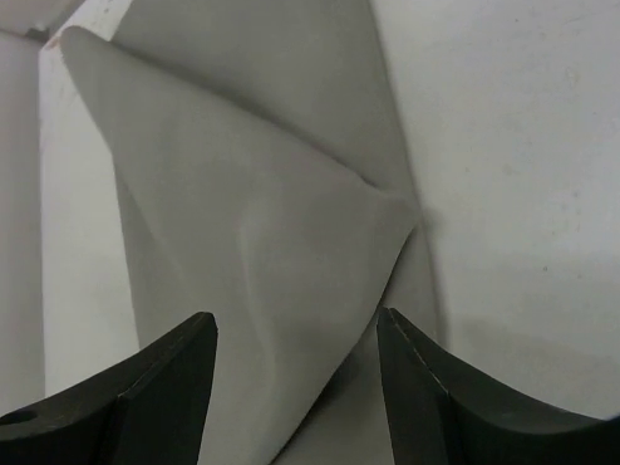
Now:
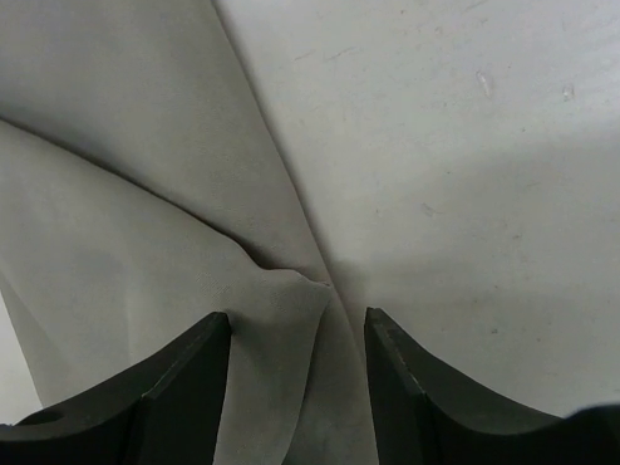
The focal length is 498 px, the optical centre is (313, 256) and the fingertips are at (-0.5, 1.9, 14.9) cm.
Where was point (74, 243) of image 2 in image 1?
[206, 172]
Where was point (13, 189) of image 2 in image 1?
[163, 124]
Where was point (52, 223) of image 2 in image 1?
[190, 154]
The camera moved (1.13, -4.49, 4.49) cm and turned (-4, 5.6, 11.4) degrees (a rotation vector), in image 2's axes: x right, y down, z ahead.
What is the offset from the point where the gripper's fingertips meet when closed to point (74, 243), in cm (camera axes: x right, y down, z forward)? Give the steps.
Match in image 1: (206, 172)
Lens distortion: small
Without the rotation = (206, 172) rotated by (4, -5.6, -11.4) degrees = (134, 162)
Parallax in y = 162 − 243 = -81 px
Pixels from centre = 162 − 256 = -94 px
Depth = (focal length × move down − pixels from centre × move ahead) / parallax = (498 × (-4.49) − (-94) × 4.49) / (-81) = (-2236.02 − (-422.06)) / (-81) = -1813.96 / (-81) = 22.4 cm
Right of the camera = (x − centre x) × depth / focal length = (74 − 313) × 22.4 / 498 = -10.8 cm
Down from the camera = (y − centre y) × depth / focal length = (243 − 256) × 22.4 / 498 = -0.6 cm
From the fingertips = (right, down, depth) − fingertips = (-10.8, -0.6, 22.4) − (-0.5, 1.9, 14.9) = (-10.3, -2.5, 7.5) cm
Would the fingertips close on that exact spot? no
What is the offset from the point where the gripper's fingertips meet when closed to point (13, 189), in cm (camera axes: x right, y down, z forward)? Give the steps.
Match in image 1: (163, 124)
Lens distortion: small
Without the rotation = (163, 124) rotated by (4, -5.6, -11.4) degrees = (76, 120)
Parallax in y = 120 − 189 = -69 px
Pixels from centre = 120 − 256 = -136 px
Depth = (focal length × move down − pixels from centre × move ahead) / parallax = (498 × (-4.49) − (-136) × 4.49) / (-69) = (-2236.02 − (-610.64)) / (-69) = -1625.38 / (-69) = 23.6 cm
Right of the camera ≈ -14.4 cm
Down from the camera ≈ -3.2 cm
From the fingertips = (right, down, depth) − fingertips = (-14.4, -3.2, 23.6) − (-0.5, 1.9, 14.9) = (-13.9, -5.1, 8.7) cm
Would the fingertips close on that exact spot? no
